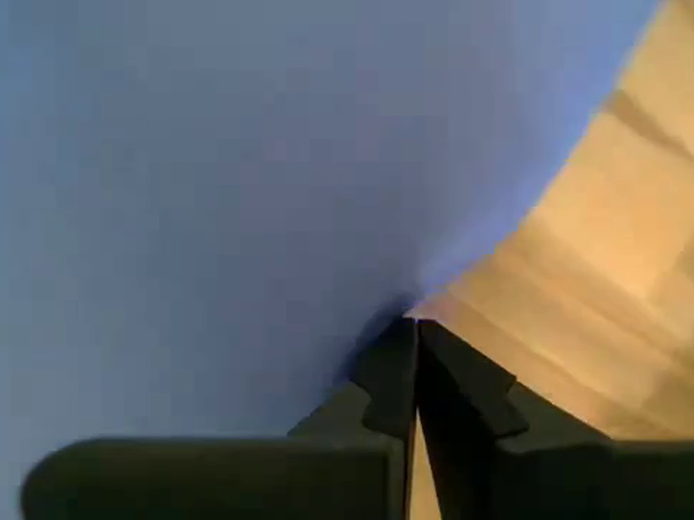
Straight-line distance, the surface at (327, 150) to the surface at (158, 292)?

Looks like 0.058 m.

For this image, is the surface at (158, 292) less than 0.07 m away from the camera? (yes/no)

No

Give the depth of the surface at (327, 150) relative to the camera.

Around 0.123 m.

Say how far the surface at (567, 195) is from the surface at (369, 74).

Roughly 0.065 m in a straight line.

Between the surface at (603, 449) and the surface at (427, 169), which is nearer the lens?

The closer one is the surface at (603, 449).

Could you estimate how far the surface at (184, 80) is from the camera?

Depth: 0.119 m.

